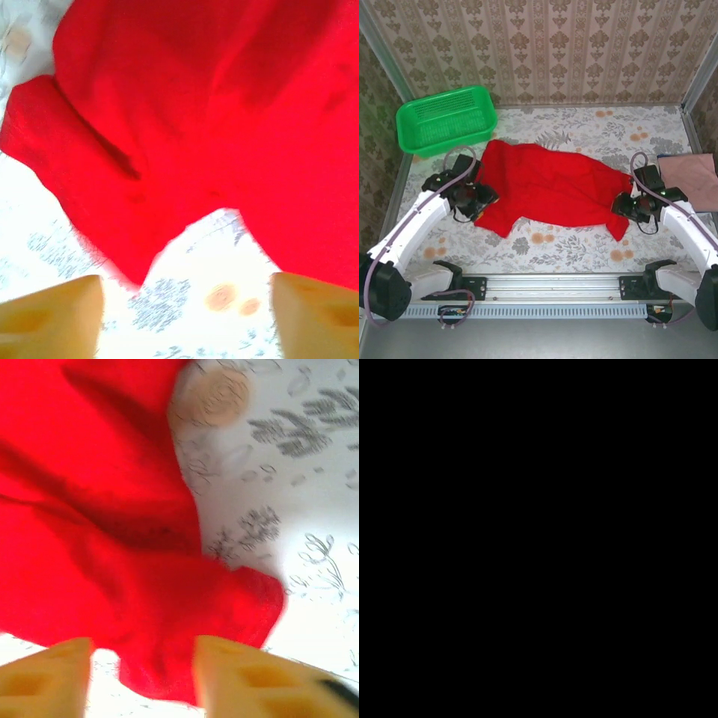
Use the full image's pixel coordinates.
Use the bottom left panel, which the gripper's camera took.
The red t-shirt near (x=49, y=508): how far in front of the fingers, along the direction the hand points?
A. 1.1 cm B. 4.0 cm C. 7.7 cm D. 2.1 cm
C
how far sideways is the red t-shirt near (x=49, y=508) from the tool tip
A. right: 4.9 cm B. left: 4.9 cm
B
